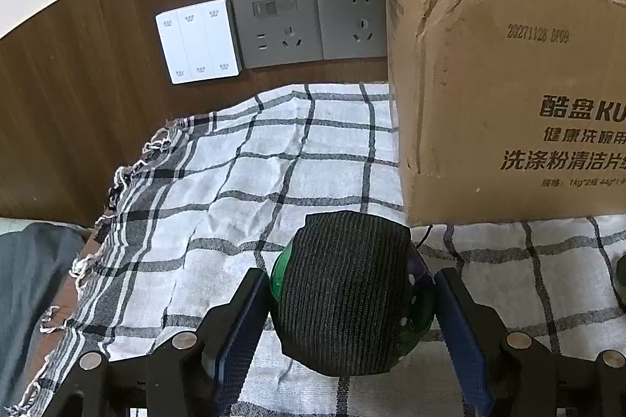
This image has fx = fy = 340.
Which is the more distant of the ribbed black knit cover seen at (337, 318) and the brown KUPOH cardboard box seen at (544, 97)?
The brown KUPOH cardboard box lies farther out.
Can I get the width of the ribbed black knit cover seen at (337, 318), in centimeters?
I'd put it at 3.5 centimeters.
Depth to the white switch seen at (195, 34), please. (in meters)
0.306 meters, roughly.
